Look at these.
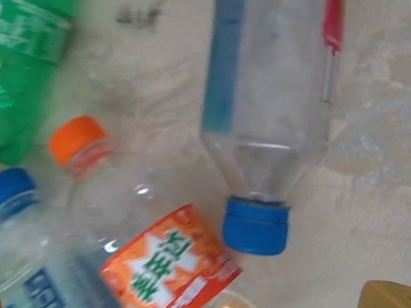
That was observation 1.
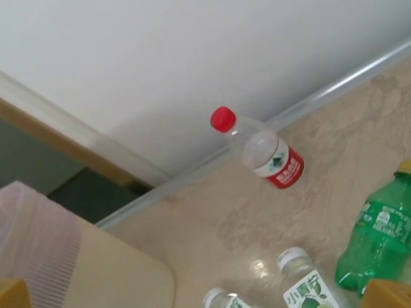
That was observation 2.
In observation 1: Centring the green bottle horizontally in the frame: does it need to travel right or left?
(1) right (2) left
1
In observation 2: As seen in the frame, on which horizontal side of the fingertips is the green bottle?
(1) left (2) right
2
